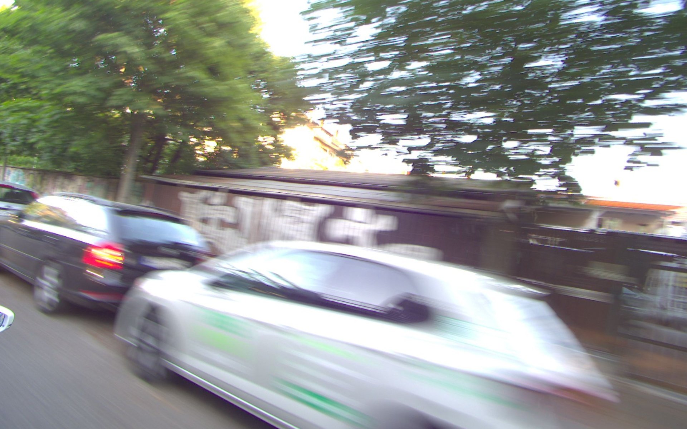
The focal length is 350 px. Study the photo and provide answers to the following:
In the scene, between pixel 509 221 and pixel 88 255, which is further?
pixel 509 221

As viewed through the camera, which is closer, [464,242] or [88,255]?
[88,255]

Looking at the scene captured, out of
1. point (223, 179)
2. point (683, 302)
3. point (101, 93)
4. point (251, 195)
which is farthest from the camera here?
point (223, 179)

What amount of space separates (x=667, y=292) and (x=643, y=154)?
216 centimetres

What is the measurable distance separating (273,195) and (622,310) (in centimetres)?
701

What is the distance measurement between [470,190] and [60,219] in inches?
294

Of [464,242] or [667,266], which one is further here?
[464,242]

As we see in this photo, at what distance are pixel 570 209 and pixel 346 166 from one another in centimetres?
438

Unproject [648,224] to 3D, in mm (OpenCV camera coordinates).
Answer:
(22510, 42, 26183)

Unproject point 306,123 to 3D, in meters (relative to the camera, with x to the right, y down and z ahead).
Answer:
(-0.41, -1.03, 3.75)

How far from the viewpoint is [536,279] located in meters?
5.58

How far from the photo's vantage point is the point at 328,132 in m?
4.26

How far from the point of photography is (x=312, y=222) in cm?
791

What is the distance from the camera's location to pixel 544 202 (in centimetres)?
696

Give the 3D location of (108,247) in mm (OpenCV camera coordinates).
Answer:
(-2767, 265, 4123)

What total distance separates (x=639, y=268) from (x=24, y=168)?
25.6m

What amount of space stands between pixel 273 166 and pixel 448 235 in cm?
1239

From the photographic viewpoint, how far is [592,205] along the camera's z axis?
255 inches

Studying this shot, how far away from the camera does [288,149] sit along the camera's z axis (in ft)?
60.5

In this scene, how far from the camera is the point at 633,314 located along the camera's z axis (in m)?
4.92

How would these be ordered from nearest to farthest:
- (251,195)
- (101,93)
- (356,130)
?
1. (356,130)
2. (101,93)
3. (251,195)

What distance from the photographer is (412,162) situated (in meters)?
5.73

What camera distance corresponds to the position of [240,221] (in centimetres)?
905
